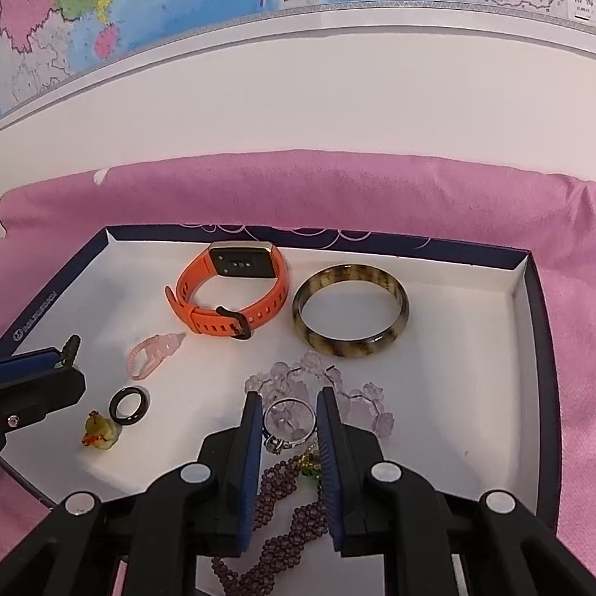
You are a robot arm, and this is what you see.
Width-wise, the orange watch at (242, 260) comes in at 6.7 cm.
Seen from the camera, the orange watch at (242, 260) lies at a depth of 22.7 cm.
